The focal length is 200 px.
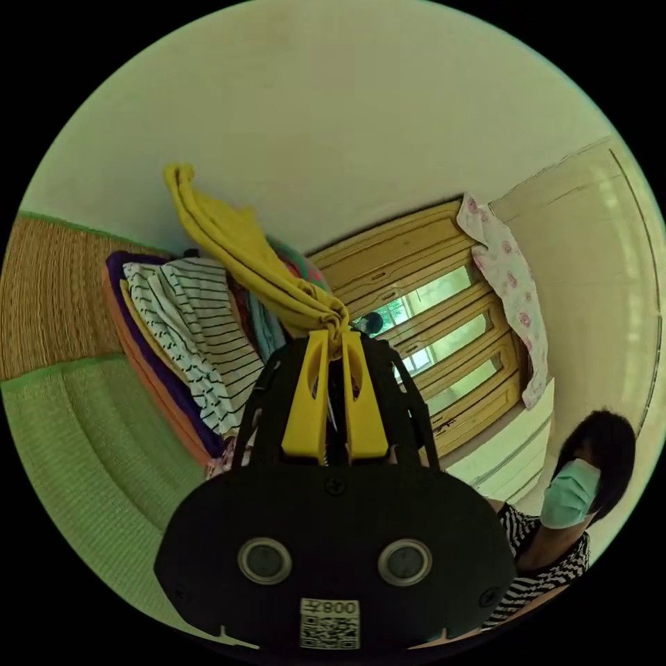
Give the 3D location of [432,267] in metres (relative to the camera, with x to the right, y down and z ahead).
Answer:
(0.991, -0.721, 1.776)

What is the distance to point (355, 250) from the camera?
1.883 meters

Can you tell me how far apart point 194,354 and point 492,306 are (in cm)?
260.9

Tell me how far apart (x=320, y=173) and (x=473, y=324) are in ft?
6.676

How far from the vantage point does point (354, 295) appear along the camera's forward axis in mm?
1921

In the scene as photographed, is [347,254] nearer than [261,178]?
No

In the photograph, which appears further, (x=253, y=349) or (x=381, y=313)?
(x=381, y=313)

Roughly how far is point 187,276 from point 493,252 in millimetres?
2787

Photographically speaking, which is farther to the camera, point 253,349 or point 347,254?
point 347,254

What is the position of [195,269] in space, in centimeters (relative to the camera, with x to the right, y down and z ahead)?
(-69.3, -34.1, 79.0)

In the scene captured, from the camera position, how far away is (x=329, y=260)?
1.929m

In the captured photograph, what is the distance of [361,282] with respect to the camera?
1.899 m

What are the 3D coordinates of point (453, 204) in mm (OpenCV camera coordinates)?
(1340, -1517, 1666)

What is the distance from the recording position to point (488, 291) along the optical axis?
69.23 inches

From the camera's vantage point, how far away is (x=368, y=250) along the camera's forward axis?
6.134 feet

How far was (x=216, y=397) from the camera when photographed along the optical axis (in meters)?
0.556

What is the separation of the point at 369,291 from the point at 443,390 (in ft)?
4.368

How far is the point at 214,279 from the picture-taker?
878mm

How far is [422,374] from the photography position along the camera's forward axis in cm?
192.5

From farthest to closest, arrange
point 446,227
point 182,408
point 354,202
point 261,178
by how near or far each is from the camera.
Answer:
point 446,227
point 354,202
point 261,178
point 182,408

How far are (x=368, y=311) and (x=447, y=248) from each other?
1.106m

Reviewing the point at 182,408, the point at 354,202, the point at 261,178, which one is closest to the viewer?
the point at 182,408

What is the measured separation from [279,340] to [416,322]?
134.2cm
